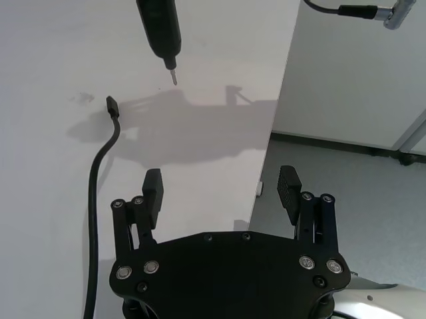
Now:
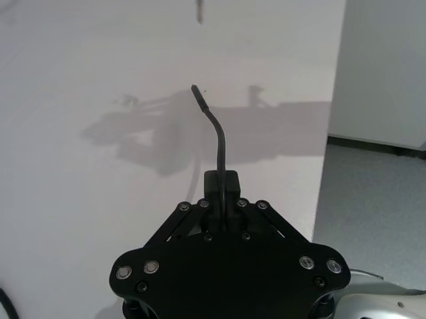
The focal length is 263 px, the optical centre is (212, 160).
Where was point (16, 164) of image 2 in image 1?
out of view
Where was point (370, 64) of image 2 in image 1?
[339, 67]
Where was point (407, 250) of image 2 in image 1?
[381, 246]
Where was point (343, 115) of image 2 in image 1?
[318, 117]
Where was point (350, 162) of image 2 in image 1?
[327, 163]
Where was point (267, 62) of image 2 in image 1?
[221, 63]
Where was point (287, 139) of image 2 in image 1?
[232, 134]
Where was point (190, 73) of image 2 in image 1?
[146, 74]
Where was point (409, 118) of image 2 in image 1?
[379, 119]
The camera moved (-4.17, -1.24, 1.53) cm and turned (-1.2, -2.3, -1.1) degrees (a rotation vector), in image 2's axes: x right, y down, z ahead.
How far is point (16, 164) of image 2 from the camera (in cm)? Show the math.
Match in image 1: out of view, so can't triangulate
Estimated depth ≈ 24.5 cm
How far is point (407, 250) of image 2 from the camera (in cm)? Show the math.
Match in image 1: (381, 246)
Lens distortion: small
Without the rotation = (381, 246) rotated by (1.2, 2.3, 1.1) degrees = (393, 246)
Disparity in x = 393 - 407 = -14 px
Pixels from centre = 393 - 212 = 181 px
Depth = (focal length * move right - pixels from centre * move ahead) / disparity = (263 * (-4.17) - 181 * 1.53) / (-14) = (-1096.71 - 276.93) / (-14) = -1373.64 / (-14) = 98.1 cm
